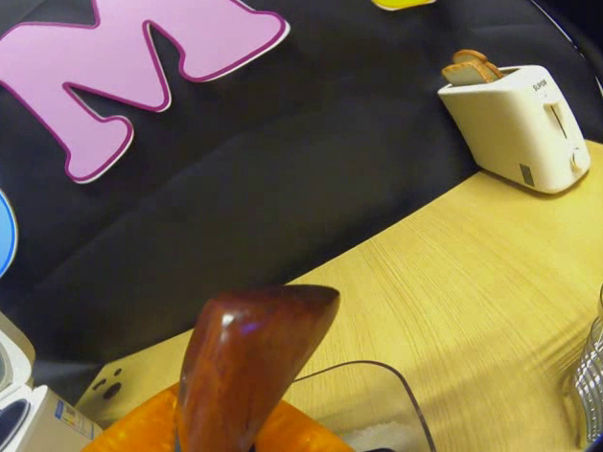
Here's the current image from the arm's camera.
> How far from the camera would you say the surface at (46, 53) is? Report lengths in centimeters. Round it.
24
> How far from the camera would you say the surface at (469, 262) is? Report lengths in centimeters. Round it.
35
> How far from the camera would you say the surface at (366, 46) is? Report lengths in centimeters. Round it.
36
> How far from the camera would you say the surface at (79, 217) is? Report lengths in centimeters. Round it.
37
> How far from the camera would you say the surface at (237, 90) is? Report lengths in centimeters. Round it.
35
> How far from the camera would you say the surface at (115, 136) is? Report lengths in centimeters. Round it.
33
